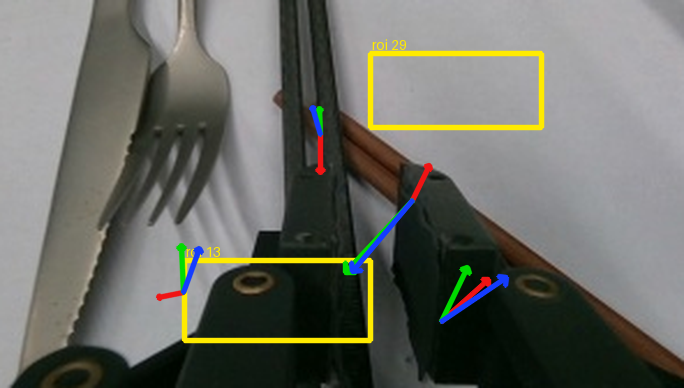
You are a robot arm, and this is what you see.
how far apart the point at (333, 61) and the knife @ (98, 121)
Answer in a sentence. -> The point at (333, 61) and the knife @ (98, 121) are 6.4cm apart.
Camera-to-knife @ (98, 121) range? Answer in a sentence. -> The distance from the camera to the knife @ (98, 121) is 12.3cm.
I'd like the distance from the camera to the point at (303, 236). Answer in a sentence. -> The z-distance from the camera to the point at (303, 236) is 7.2cm.
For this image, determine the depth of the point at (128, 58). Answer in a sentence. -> The camera sees the point at (128, 58) at a depth of 13.0cm.
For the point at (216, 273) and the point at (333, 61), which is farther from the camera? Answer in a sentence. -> From the camera's viewpoint, the farther of the point at (216, 273) and the point at (333, 61) is the point at (333, 61).
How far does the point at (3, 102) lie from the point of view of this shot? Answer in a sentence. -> The depth of the point at (3, 102) is 13.2cm.
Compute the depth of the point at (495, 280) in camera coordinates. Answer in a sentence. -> The point at (495, 280) sits 7.0cm from the camera.
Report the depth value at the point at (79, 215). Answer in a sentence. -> The z-distance from the camera to the point at (79, 215) is 11.4cm.
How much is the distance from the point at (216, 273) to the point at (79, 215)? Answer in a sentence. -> The point at (216, 273) and the point at (79, 215) are 3.4cm apart.
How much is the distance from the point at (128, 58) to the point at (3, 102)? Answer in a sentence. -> The real-world distance between the point at (128, 58) and the point at (3, 102) is approximately 3.7cm.
